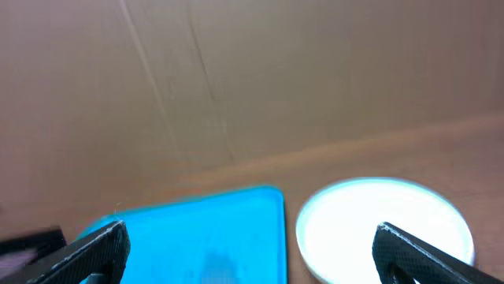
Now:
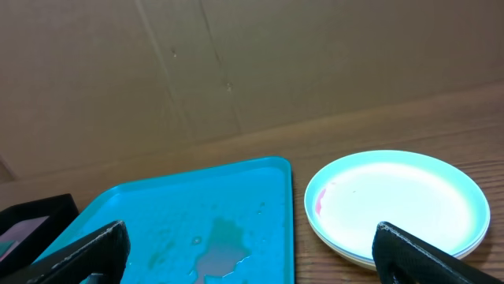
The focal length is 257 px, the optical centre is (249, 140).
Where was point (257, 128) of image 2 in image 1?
[251, 159]
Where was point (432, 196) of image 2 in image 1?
[420, 226]
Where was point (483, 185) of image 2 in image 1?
[466, 215]
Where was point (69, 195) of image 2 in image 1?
[59, 228]
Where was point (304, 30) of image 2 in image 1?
[293, 66]
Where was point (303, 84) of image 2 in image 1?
[294, 116]
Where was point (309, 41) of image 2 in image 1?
[298, 76]
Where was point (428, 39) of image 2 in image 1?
[408, 75]
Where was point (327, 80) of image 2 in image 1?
[316, 113]
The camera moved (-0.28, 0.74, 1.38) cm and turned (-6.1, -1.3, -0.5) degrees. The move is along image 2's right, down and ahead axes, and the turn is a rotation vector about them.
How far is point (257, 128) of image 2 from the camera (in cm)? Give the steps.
In image 1: (251, 159)
Lens distortion: small
With the camera's turn undone = (251, 159) rotated by (6.1, 1.3, 0.5) degrees = (257, 132)
Shift in y = 132 - 128 = 4 px, too small to triangulate
Estimated depth ~ 64.7 cm
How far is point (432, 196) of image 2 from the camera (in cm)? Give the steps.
In image 1: (420, 226)
Lens distortion: small
With the camera's turn undone = (420, 226) rotated by (6.1, 1.3, 0.5) degrees = (423, 199)
Shift in x = 423 - 432 = -9 px, too small to triangulate
Estimated depth ~ 30.2 cm
